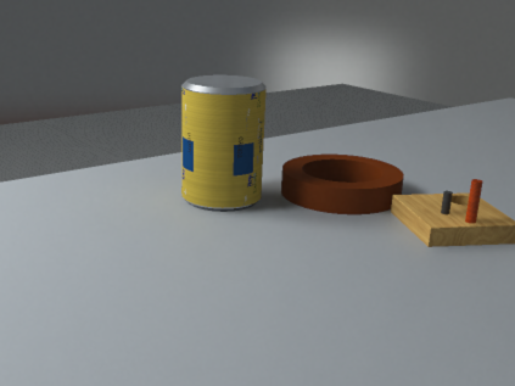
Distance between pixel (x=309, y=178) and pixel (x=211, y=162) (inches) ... 4 in
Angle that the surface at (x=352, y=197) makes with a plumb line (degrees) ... 0 deg
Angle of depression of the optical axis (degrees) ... 19 deg
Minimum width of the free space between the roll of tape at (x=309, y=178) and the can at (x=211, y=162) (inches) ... 1 in
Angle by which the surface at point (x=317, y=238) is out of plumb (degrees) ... 90 deg
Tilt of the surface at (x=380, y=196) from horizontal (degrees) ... 90 deg
